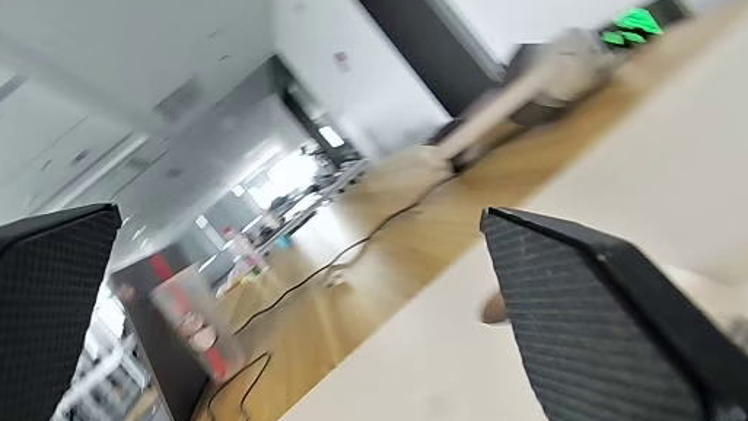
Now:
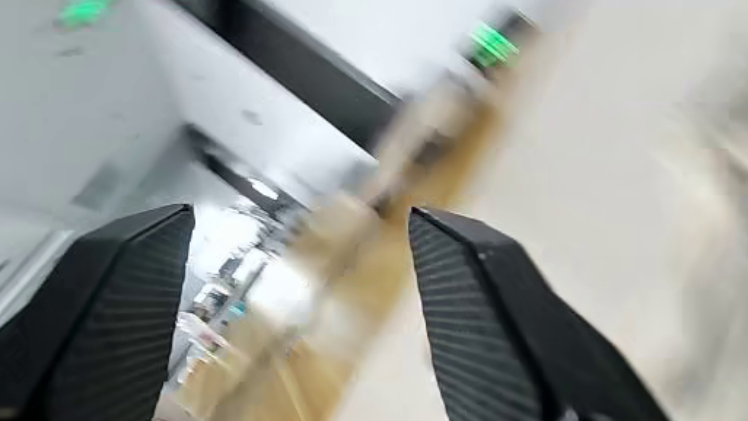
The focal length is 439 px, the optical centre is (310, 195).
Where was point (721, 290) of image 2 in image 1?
out of view
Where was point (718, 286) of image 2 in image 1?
out of view
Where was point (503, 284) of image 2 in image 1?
on the gripper
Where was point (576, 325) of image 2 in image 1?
on the gripper
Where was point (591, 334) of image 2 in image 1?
on the gripper
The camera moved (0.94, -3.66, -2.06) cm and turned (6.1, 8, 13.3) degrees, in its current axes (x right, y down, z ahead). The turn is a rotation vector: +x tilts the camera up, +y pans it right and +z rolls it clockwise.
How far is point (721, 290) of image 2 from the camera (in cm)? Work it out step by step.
Match in image 1: out of view, so can't triangulate
Depth by eye ≈ 17.0 cm
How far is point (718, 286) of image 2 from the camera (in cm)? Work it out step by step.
Match in image 1: out of view, so can't triangulate
Depth by eye ≈ 17.3 cm
